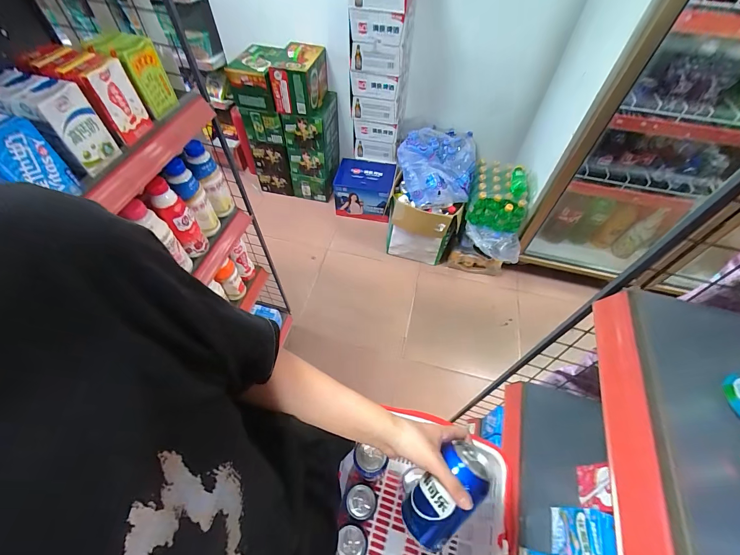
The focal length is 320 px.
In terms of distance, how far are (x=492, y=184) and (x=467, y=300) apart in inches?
22.84

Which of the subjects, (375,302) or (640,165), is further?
(375,302)

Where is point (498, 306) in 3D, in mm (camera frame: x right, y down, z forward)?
(645, 145, 1631)

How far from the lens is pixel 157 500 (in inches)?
7.05

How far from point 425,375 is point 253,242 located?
3.060 ft

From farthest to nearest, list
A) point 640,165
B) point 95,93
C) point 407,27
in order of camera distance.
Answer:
1. point 407,27
2. point 640,165
3. point 95,93

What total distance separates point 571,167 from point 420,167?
0.582 metres

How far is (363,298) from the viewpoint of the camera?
175.9cm

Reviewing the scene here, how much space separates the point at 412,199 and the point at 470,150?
33.9 centimetres

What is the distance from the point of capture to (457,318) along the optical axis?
65.96 inches

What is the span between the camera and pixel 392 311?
1.738m

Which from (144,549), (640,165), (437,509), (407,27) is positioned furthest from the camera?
(407,27)

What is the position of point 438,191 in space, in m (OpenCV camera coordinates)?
(0.308, -0.388, 1.465)

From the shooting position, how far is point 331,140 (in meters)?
1.797

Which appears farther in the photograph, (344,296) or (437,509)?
(344,296)

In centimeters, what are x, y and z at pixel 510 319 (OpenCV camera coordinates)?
(69.1, 20.6, 159.6)

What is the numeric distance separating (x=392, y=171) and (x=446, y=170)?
45.0 cm

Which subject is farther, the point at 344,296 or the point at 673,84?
the point at 344,296

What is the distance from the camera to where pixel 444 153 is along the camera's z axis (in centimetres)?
150.2

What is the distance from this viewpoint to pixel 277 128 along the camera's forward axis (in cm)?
161.8

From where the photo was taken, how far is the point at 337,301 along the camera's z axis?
1754mm

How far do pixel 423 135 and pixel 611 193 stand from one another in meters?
0.870

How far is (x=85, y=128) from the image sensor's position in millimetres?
454
